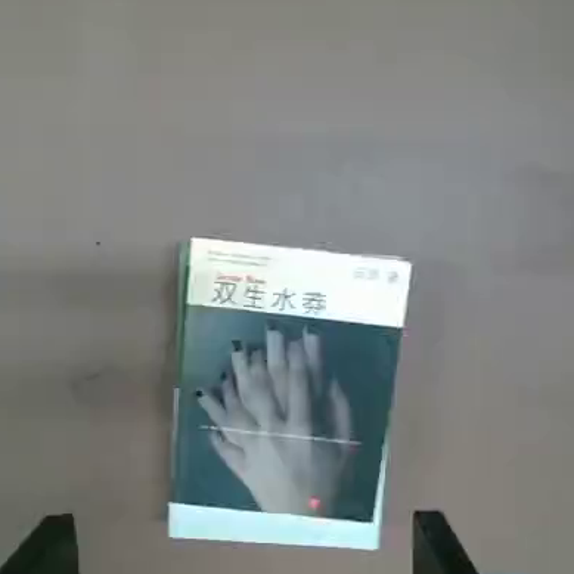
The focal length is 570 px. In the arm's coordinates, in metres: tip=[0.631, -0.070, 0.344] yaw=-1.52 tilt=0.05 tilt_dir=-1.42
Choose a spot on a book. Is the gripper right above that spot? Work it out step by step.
Book: pixel (289, 334)
Going straight down, the gripper lands at: (252, 345)
Error right in the image: about 0.030 m
Error up in the image: about 0.010 m
Image right, in the arm's axes = (cos(yaw), sin(yaw)) = (cos(-1.52), sin(-1.52)) = (0.051, -0.999)
Image up, in the arm's axes = (-sin(yaw), cos(yaw)) = (0.999, 0.051)
Move = error right * image right + error up * image up = 0.030 * (0.051, -0.999) + 0.010 * (0.999, 0.051) = (0.012, -0.029) m
Target = tip + move = (0.631, -0.070) + (0.012, -0.029) = (0.643, -0.099) m
Length of the move = sqrt(0.012^2 + (-0.029)^2) = 0.031 m
Lined up (within 0.02 m)? 0.031 >= 0.02, so no
